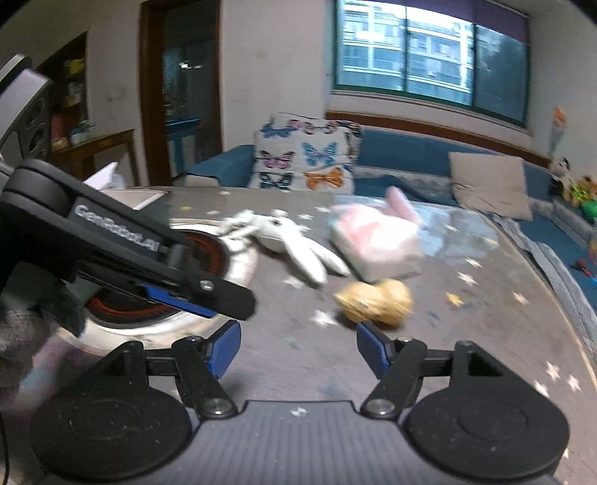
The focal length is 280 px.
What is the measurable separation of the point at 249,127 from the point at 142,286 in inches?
81.96

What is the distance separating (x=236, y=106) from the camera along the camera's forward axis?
1.880 metres

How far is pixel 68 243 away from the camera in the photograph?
79 millimetres

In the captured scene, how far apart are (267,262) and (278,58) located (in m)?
1.943

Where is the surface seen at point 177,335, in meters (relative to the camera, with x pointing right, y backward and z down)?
(-0.120, -0.254, 0.077)

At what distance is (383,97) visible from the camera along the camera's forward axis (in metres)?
2.045

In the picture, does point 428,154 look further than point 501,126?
No

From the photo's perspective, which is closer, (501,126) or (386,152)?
(386,152)

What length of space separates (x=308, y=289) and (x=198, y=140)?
367.4cm

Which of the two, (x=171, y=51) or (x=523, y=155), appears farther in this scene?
(x=171, y=51)

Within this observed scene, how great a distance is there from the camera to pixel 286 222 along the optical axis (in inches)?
14.20

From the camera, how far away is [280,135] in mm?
1608

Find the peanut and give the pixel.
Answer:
(377, 302)

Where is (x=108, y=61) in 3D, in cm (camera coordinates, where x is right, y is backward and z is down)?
(-188.9, -175.1, -196.2)

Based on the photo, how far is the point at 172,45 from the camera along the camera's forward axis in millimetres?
2673

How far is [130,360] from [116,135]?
2.684 meters

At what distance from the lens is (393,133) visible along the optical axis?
1664 millimetres

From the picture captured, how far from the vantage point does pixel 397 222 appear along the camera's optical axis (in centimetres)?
31.8
